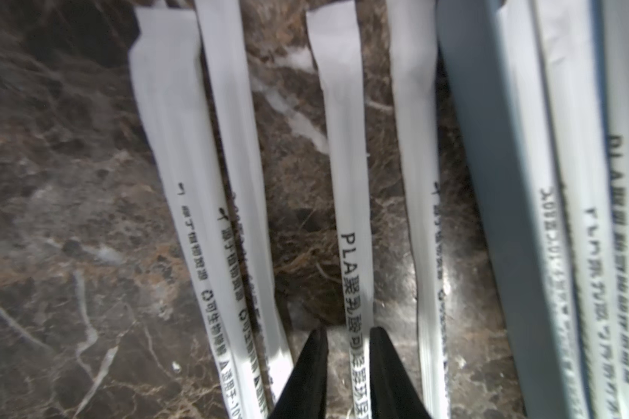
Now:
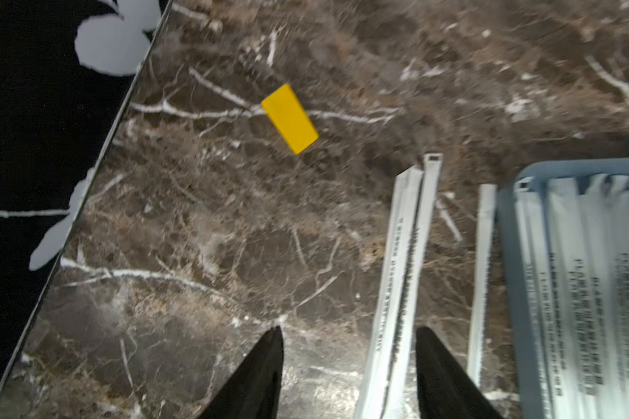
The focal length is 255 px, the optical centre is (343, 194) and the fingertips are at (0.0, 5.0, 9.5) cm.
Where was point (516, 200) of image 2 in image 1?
out of view
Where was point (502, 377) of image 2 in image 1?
[495, 410]
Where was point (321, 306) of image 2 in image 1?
[118, 402]
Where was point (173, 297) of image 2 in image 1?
out of view
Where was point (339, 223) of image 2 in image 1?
[59, 239]
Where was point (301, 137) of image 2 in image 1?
out of view
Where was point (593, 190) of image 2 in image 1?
out of view
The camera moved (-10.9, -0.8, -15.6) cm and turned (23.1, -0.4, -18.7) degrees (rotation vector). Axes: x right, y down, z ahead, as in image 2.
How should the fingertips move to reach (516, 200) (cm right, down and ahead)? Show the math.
Match in image 1: out of view, so can't triangulate
Estimated depth ~ 21.0 cm
Right of the camera = (x - centre x) * depth / focal length = (516 - 343) * 21.0 / 255 = 14.2 cm
Down from the camera = (y - centre y) * depth / focal length = (200 - 194) * 21.0 / 255 = 0.5 cm
Offset = (right, down, depth) - fingertips = (14.2, 0.5, 21.0) - (0.0, 5.0, 9.5) = (14.2, -4.5, 11.5) cm
Is that point where the fingertips would close? no
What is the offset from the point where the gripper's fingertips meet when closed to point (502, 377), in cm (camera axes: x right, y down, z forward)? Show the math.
Match in image 1: (495, 410)
Lens distortion: small
Corrected for the turn = (495, 410) rotated by (-23.1, 0.4, 18.7) degrees = (455, 797)
Parallax in y = 797 - 377 = 420 px
Pixels from centre = 797 - 194 = 603 px
Depth = (focal length * move down - pixels from centre * move ahead) / parallax = (255 * (-0.8) - 603 * (-15.6)) / 420 = (-204 - (-9406.8)) / 420 = 9202.8 / 420 = 21.9 cm
Right of the camera ~ 13.7 cm
Down from the camera ~ 14.8 cm
Offset = (right, down, depth) - fingertips = (13.7, 14.8, 21.9) - (0.0, 5.0, 9.5) = (13.7, 9.8, 12.4) cm
Is that point where the fingertips would close? no
